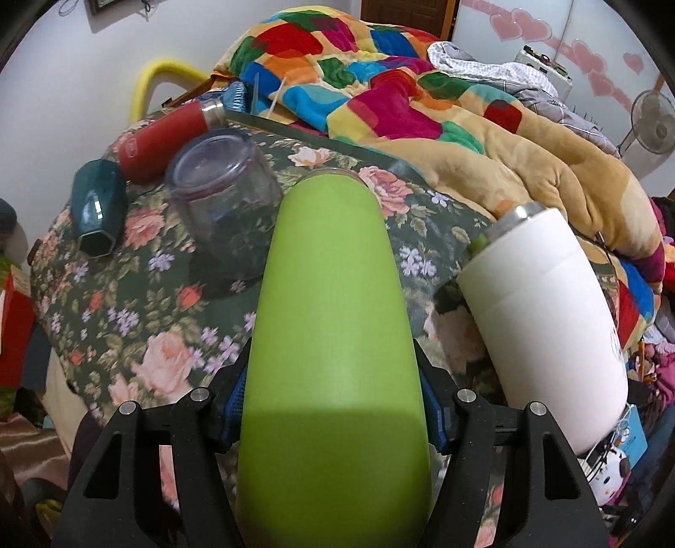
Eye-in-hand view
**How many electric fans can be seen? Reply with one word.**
One

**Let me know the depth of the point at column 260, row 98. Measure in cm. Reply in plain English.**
In camera coordinates, the point at column 260, row 98 has a depth of 41.6 cm.

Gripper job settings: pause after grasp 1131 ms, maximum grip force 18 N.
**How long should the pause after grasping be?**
1131 ms

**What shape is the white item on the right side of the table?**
Roughly cylindrical

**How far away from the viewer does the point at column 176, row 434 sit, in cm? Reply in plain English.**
The scene depth at the point at column 176, row 434 is 5.6 cm.

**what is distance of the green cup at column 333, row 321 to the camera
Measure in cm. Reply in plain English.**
From the lens, the green cup at column 333, row 321 is about 7.7 cm away.

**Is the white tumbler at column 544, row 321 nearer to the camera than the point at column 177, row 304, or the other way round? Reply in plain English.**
Of the point at column 177, row 304 and the white tumbler at column 544, row 321, the camera is closer to the white tumbler at column 544, row 321.

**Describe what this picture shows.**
A black gripper holds a green cylindrical object over a floral-covered table with several other containers, with a colourful blanket behind it.

